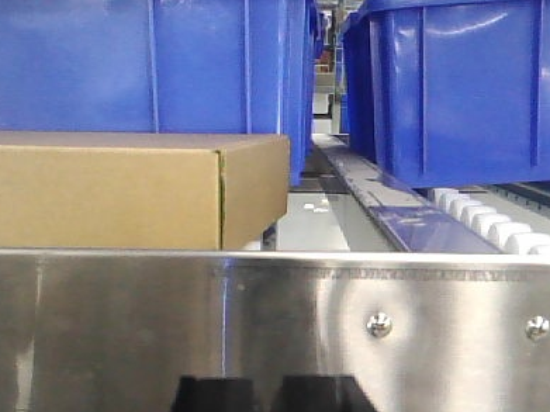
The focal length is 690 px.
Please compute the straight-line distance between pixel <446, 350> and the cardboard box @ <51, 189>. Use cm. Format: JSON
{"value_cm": 20.4}
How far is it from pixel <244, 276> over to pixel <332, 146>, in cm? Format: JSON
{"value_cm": 58.1}
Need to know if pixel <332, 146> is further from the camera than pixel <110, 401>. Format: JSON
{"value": true}
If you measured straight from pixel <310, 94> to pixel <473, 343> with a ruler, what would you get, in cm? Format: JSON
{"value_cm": 41.1}
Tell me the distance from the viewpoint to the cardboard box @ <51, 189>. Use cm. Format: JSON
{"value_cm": 34.2}
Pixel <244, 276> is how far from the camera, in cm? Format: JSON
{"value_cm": 25.1}
